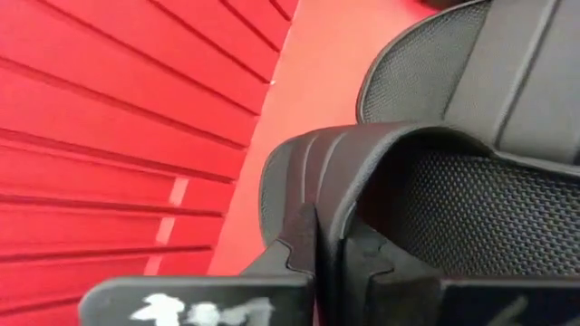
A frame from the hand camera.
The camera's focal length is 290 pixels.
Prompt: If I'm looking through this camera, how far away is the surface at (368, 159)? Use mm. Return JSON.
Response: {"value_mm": 85}

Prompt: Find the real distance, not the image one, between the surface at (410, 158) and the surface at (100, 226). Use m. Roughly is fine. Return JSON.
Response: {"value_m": 0.20}

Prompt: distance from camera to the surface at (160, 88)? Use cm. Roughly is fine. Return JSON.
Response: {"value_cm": 20}

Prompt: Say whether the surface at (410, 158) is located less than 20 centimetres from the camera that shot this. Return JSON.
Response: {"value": true}

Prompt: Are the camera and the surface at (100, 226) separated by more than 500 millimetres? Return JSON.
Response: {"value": false}

